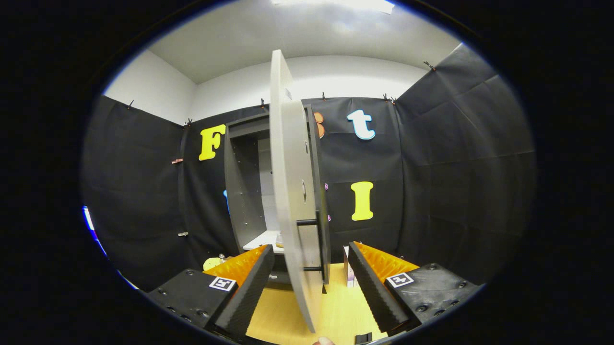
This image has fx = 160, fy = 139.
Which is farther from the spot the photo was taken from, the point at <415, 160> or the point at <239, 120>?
the point at <415, 160>
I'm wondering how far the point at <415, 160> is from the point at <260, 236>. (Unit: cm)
102.6 cm
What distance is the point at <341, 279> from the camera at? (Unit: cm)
64.9 cm
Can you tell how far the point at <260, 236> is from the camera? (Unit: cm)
72.7 cm
